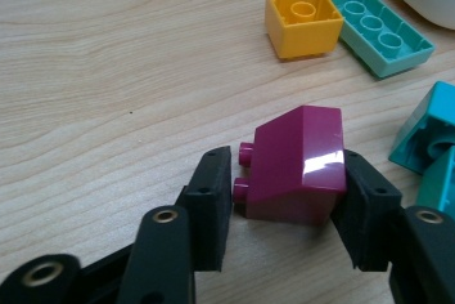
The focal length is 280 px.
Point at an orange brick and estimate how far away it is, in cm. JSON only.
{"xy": [301, 23], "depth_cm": 13.3}
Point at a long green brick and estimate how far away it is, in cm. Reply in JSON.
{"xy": [381, 34], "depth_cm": 14.9}
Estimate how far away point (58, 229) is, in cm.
10.2
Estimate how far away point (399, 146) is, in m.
0.114
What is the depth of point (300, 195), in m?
0.076
